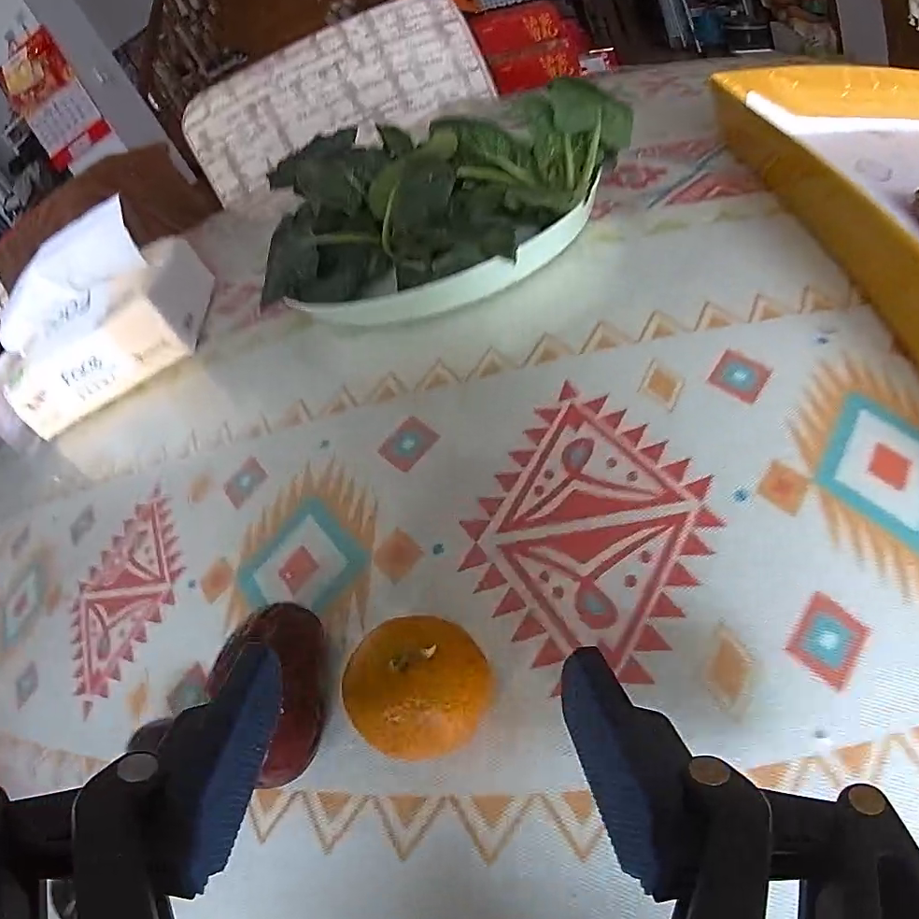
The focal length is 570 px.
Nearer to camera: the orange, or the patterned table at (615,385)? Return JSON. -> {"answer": "orange"}
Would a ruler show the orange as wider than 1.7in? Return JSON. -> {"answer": false}
